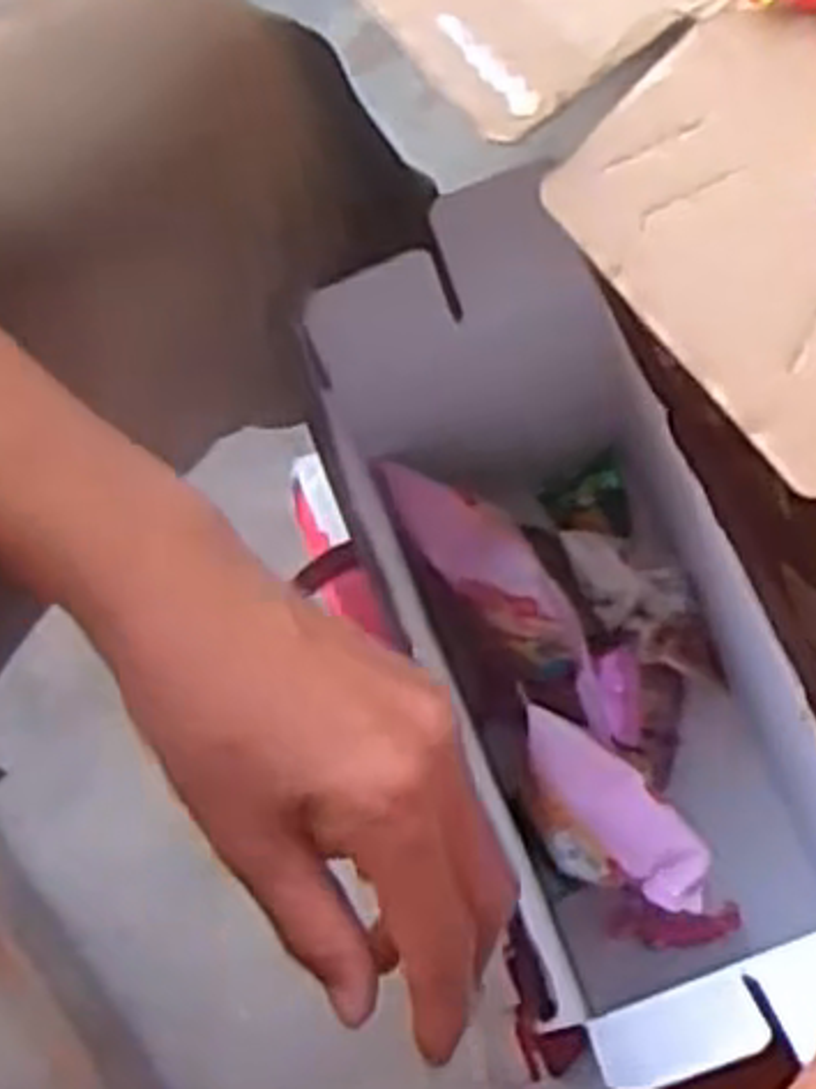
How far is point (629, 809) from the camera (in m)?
0.61
